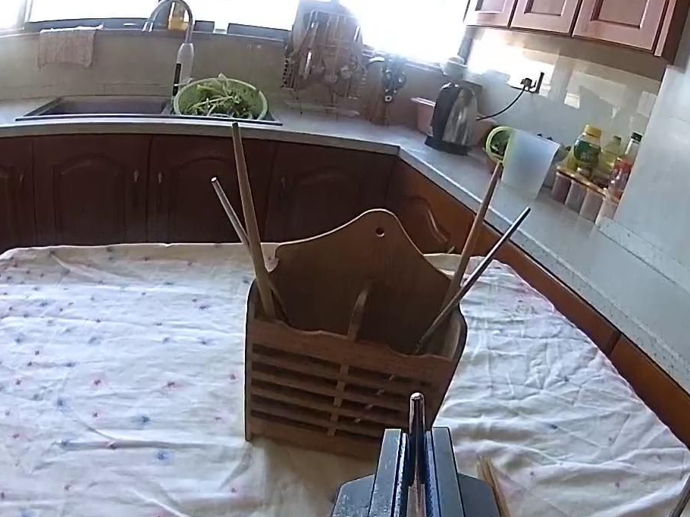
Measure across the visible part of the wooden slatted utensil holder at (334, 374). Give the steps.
Actual size ≈ 18.5 cm
Edges: (351, 456), (361, 215)
Size in pixels = √((361 − 351)² + (456 − 215)²) = 241 px
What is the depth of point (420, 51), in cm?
183.2
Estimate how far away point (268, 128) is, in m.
1.16
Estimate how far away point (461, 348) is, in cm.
30.9
